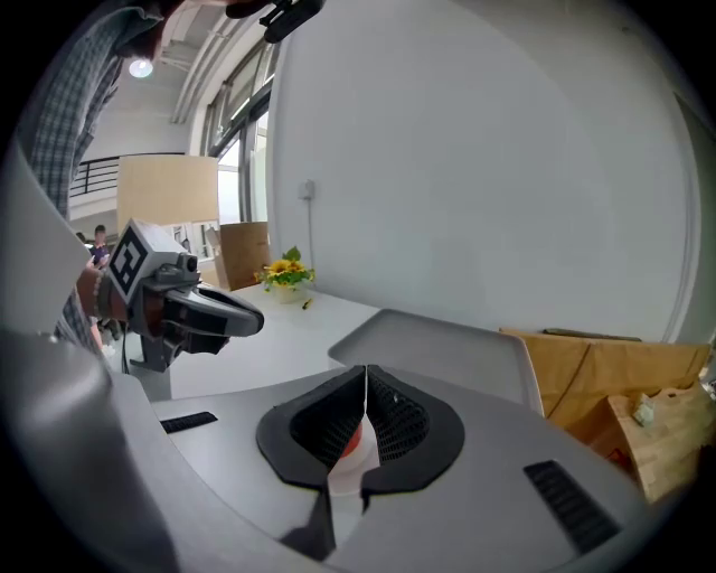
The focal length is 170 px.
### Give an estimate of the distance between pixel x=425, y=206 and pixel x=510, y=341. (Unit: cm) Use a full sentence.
The direct distance between pixel x=425, y=206 and pixel x=510, y=341 works out to 48.2 centimeters.

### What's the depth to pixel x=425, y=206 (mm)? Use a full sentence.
Pixel x=425, y=206 is at a depth of 534 millimeters.

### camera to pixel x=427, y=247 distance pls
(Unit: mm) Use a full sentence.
Measured from the camera, pixel x=427, y=247 is 572 millimeters away.

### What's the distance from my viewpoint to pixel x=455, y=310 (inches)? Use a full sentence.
The distance from the camera to pixel x=455, y=310 is 22.8 inches.

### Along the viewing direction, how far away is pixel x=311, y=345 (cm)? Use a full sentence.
Pixel x=311, y=345 has a depth from the camera of 40.2 centimeters.

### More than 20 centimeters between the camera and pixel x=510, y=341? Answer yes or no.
yes

